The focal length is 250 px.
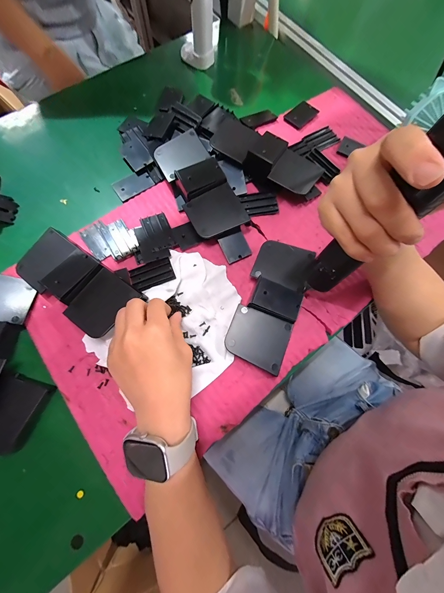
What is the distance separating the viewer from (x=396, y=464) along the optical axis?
22.6 cm

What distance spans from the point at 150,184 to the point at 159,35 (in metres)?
1.74

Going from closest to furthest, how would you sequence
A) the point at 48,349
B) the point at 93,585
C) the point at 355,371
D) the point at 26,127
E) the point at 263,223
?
the point at 48,349, the point at 263,223, the point at 26,127, the point at 355,371, the point at 93,585

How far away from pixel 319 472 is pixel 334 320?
0.19m

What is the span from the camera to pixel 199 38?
41.4cm

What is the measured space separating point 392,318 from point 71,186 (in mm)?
491

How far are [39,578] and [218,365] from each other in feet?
0.93

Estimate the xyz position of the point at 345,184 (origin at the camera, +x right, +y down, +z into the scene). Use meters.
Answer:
(0.092, -0.084, 0.183)

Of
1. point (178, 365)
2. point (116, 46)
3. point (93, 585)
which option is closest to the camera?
point (178, 365)

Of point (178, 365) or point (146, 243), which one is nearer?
point (178, 365)

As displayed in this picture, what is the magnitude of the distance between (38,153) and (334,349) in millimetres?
642

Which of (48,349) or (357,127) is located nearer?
(48,349)

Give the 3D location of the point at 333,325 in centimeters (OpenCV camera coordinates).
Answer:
(14.3, 3.7, 31.6)

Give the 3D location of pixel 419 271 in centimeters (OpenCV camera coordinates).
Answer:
(22.3, -2.8, 27.8)

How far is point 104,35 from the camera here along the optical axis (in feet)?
1.85

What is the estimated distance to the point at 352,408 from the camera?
0.42 metres

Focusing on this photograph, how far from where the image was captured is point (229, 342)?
290 mm

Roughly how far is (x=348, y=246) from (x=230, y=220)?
0.17 metres

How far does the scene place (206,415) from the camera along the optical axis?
282mm

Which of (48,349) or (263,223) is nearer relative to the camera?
(48,349)

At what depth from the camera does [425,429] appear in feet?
0.75

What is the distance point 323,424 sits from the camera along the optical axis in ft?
1.34

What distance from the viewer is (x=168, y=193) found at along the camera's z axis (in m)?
0.36
